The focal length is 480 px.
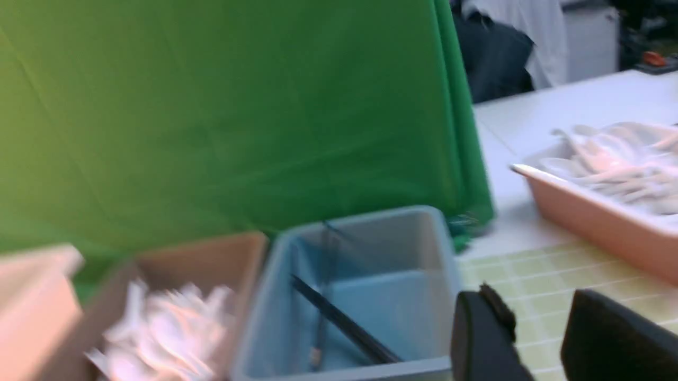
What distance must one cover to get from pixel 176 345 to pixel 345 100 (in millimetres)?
355

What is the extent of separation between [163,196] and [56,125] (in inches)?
6.28

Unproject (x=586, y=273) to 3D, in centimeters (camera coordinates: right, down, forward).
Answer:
(29.3, 9.1, 59.4)

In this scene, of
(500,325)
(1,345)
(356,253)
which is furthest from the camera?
(356,253)

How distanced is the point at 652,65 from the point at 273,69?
3.570 ft

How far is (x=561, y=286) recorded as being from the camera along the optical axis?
1.923ft

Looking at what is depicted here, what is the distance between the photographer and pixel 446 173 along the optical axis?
2.185 feet

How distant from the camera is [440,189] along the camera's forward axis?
26.70 inches

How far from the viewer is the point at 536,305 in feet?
1.866

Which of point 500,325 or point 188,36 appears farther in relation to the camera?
point 188,36

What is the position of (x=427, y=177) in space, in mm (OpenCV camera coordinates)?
(110, -31, 668)

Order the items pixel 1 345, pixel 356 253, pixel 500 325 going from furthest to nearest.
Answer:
pixel 356 253 → pixel 1 345 → pixel 500 325

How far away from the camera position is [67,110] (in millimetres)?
619

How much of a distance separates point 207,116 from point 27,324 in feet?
1.039

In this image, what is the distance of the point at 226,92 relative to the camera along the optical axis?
61.1 centimetres

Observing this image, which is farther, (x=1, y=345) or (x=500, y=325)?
(x=1, y=345)

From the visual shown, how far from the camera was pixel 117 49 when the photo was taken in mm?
584

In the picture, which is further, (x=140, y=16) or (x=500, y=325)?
(x=140, y=16)

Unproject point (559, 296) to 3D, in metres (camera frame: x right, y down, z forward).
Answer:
(0.250, 0.115, 0.572)

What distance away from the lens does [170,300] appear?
0.615 meters

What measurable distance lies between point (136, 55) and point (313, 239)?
32.1 centimetres

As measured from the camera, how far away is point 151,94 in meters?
0.611

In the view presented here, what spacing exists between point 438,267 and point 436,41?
0.274 metres
